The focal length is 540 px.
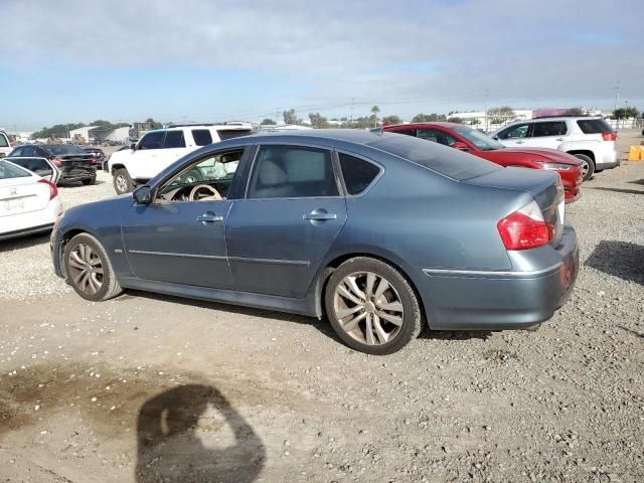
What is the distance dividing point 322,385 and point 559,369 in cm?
160

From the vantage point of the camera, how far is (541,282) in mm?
3361

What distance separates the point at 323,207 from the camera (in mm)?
3912

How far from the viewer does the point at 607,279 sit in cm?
539

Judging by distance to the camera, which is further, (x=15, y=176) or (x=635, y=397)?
(x=15, y=176)

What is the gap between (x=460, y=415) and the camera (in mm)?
3141

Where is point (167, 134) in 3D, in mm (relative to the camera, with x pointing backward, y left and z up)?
(-14242, 4112, 2853)

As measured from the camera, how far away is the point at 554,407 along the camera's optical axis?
316 cm

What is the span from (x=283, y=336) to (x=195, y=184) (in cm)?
195

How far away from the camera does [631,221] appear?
8328 millimetres

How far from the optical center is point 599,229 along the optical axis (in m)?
7.78

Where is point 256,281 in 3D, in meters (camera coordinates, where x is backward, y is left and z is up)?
(-4.27, 0.53, -0.32)

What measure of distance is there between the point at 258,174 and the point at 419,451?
2.47 meters

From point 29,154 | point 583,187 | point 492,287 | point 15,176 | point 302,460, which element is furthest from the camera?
point 29,154

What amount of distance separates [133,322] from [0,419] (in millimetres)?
1566

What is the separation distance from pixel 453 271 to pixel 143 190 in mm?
2911

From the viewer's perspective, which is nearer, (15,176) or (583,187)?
(15,176)

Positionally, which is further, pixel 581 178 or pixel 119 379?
pixel 581 178

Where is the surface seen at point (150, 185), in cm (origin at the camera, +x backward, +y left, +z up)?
(-489, 157, 51)

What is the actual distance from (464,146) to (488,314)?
622cm

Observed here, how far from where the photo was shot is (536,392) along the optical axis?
10.9 feet

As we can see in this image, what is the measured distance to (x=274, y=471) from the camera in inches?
107

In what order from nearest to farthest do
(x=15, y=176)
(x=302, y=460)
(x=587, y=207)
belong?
(x=302, y=460)
(x=15, y=176)
(x=587, y=207)
